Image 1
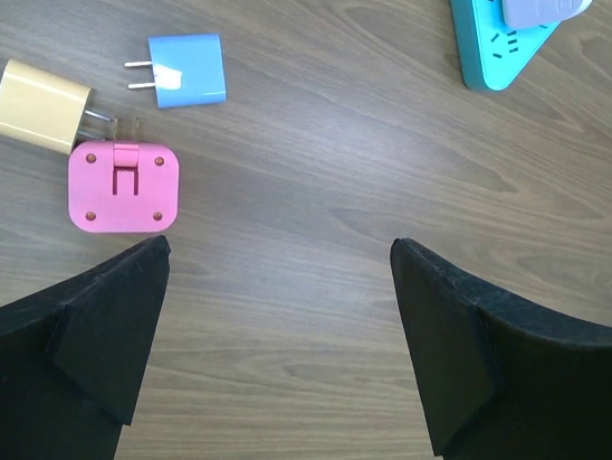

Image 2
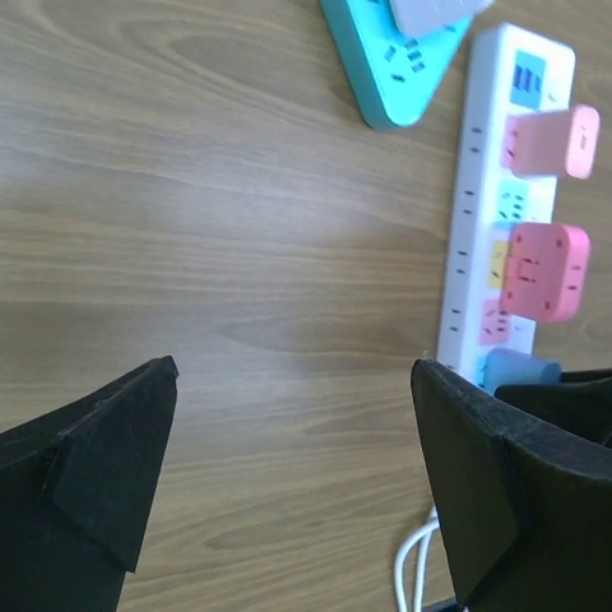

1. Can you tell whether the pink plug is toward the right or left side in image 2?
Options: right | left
right
